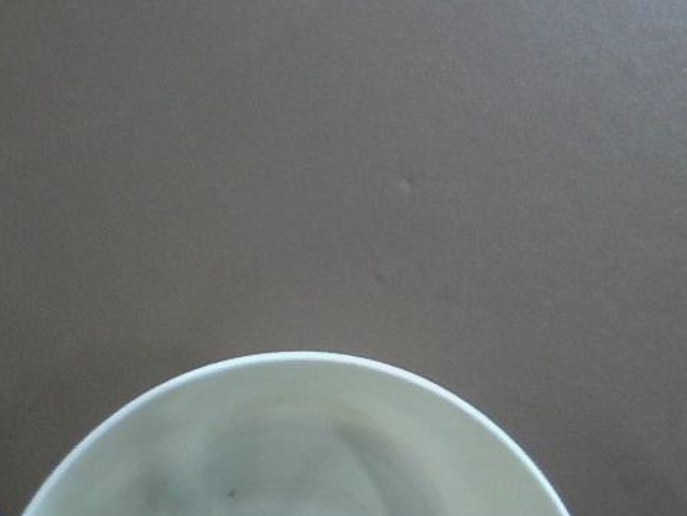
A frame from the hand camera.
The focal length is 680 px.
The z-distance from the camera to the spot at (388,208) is 19.8 centimeters.
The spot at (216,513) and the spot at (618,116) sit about 16.5 centimeters from each other.
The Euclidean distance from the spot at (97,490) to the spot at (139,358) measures 3.9 centimeters.
